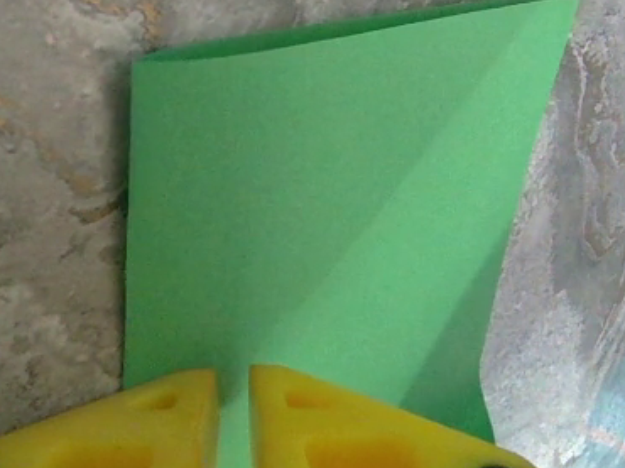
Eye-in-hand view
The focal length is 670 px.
Getting the TCP in line with the green paper at (326, 173) takes 1.4 cm to the right and 2.9 cm up.
Along the tool axis, the green paper at (326, 173) sits beyond the tool tip by 1.4 cm.
